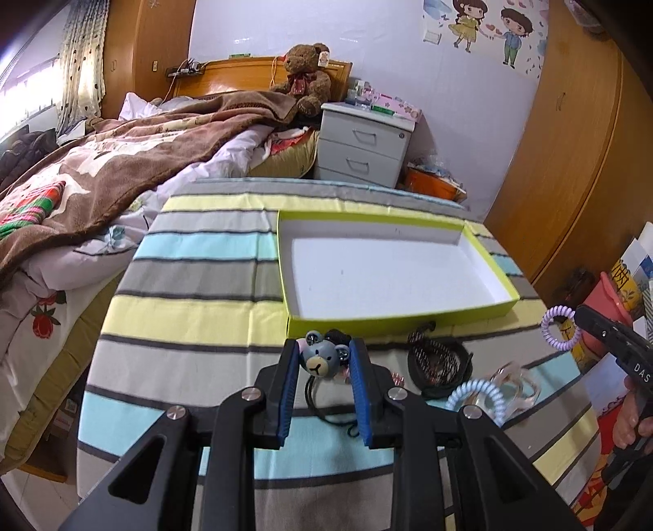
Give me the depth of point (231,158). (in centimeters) 58.5 centimeters.
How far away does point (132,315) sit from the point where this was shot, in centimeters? 18.2 centimeters.
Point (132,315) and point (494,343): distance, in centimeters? 37.0 centimeters.
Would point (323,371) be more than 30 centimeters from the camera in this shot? Nope.
